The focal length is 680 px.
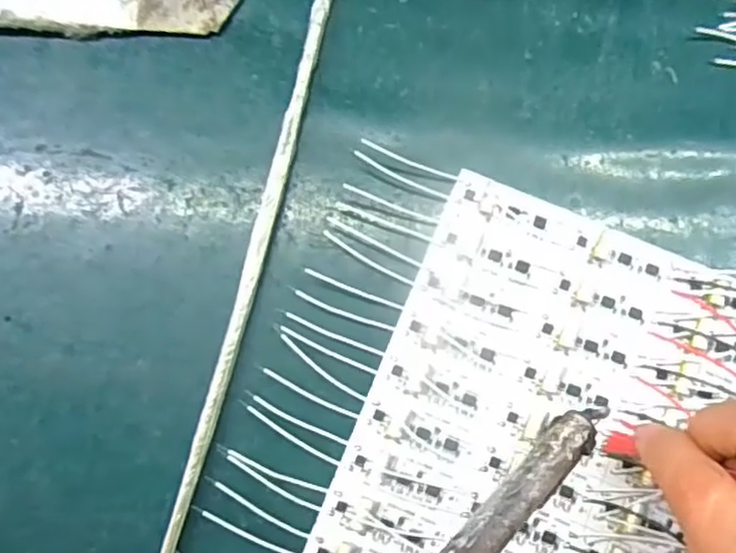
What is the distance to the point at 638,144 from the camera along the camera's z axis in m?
0.257

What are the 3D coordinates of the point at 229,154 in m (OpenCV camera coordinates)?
(-0.050, -0.045, 0.268)

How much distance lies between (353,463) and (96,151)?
0.152m

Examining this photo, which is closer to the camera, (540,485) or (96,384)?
(540,485)

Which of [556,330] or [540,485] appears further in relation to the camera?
[556,330]

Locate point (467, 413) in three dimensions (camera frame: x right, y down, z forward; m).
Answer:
(0.037, 0.051, 0.247)

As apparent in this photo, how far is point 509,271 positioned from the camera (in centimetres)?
25.3

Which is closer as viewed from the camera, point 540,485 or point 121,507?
point 540,485

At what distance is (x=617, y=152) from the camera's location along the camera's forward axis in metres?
0.257

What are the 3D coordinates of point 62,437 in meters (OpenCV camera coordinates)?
(-0.111, 0.060, 0.259)

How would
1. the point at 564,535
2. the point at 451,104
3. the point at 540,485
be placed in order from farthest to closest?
the point at 451,104
the point at 564,535
the point at 540,485

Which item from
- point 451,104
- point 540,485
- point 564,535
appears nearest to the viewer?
point 540,485

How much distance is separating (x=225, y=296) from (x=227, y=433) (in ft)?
0.167

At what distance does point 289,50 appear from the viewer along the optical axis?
10.73 inches

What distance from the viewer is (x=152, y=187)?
0.884 ft

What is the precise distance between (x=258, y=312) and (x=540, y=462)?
120 mm

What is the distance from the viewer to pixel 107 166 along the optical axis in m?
0.272

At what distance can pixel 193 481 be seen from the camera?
249mm

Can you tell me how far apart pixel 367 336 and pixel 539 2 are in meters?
0.145

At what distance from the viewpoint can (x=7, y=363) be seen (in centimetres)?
26.5

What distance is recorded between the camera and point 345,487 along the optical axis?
0.807ft

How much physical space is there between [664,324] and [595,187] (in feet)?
0.192
